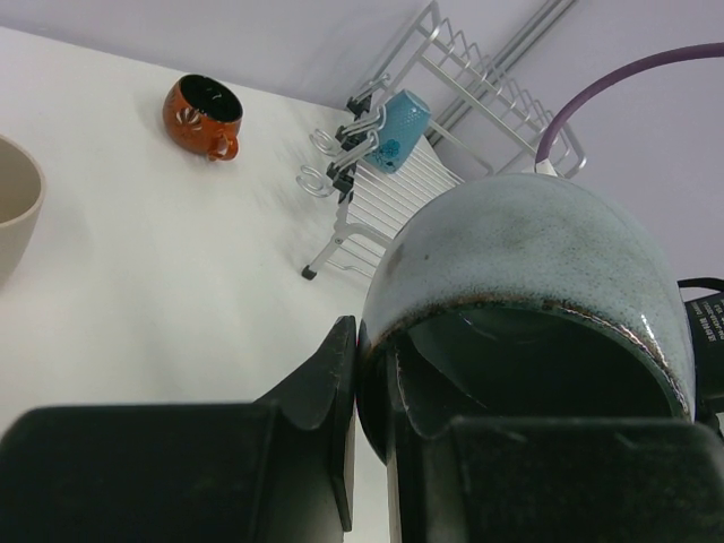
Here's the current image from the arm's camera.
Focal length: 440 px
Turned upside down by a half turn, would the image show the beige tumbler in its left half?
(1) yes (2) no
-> 2
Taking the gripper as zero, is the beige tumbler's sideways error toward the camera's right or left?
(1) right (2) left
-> 2
